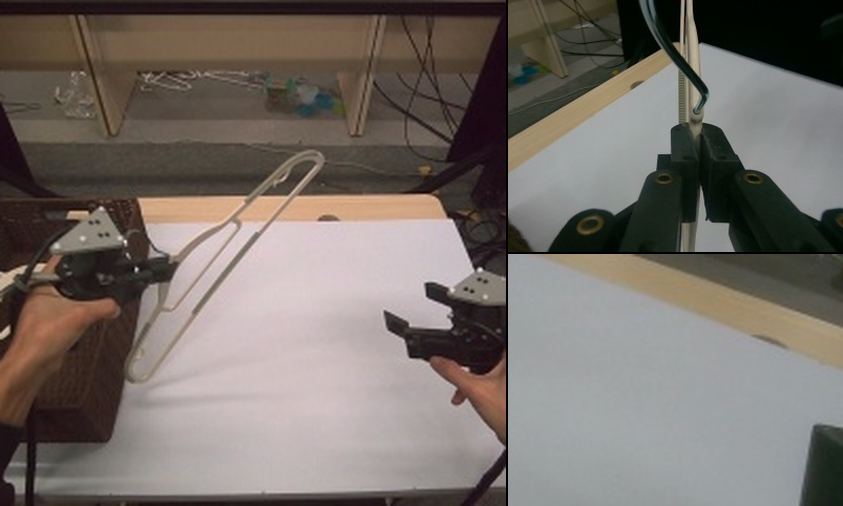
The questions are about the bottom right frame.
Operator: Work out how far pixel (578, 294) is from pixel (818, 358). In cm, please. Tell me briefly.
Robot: The distance separating pixel (578, 294) and pixel (818, 358) is roughly 22.0 cm.
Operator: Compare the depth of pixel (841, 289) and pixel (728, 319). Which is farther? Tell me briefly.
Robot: Of pixel (841, 289) and pixel (728, 319), the more remote from the camera is pixel (841, 289).
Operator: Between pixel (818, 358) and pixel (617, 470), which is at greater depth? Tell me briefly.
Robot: For pixel (818, 358) versus pixel (617, 470), the deeper object is pixel (818, 358).
